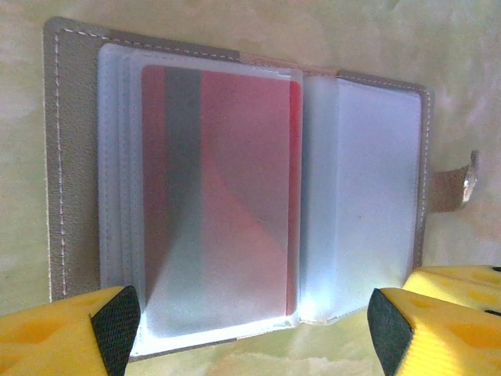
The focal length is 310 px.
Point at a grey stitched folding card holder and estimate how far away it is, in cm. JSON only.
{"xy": [368, 180], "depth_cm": 13.0}
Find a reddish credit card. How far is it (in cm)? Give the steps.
Pixel: (221, 132)
Edge pixels: (216, 327), (222, 73)
Span in the image = √((222 - 216)² + (327 - 73)²) = 254 px
Real span ≈ 8.5 cm
Distance from the camera = focal length · real span / span in the image = 310 · 8.5 / 254 = 10.4 cm
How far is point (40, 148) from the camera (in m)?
0.09
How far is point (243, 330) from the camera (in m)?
0.11
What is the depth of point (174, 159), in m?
0.10
